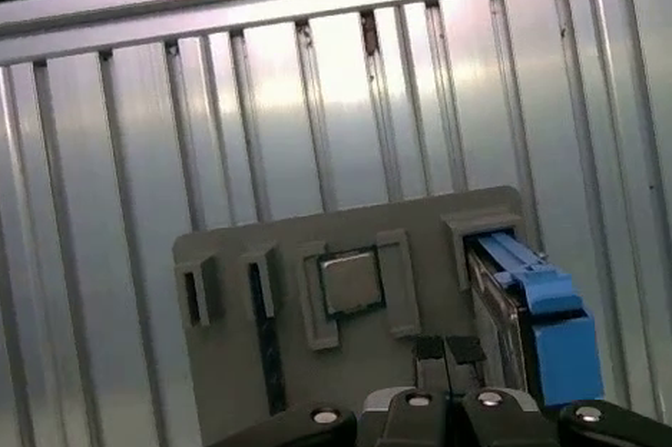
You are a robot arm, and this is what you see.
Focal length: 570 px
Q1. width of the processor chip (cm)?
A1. Around 3 cm, I'd say.

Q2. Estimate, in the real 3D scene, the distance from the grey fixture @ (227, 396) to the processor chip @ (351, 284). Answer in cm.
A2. Roughly 10 cm.

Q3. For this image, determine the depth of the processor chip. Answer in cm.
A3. I'd say 33 cm.

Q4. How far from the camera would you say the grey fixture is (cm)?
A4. Approximately 33 cm.

